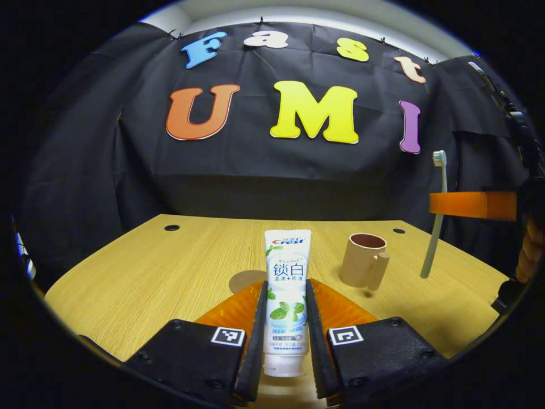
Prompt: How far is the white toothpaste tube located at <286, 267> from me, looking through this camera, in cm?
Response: 13.4 centimeters

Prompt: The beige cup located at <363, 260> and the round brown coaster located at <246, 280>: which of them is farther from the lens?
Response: the round brown coaster

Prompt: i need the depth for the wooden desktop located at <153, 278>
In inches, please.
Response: 10.5 inches

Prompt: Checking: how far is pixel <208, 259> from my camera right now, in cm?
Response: 37.1 centimeters

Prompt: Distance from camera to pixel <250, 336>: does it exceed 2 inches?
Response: yes

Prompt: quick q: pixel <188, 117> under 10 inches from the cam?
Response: no

